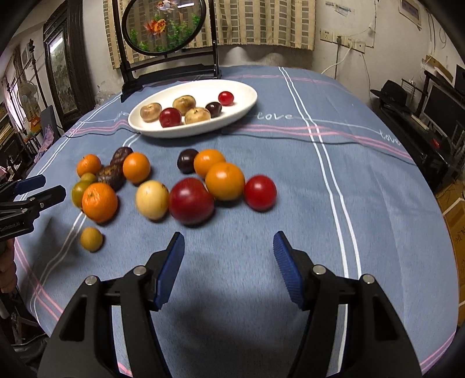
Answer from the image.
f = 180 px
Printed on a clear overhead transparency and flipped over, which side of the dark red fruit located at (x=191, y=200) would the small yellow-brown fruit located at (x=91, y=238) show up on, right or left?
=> right
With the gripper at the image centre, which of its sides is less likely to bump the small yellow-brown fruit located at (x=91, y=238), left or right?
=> right
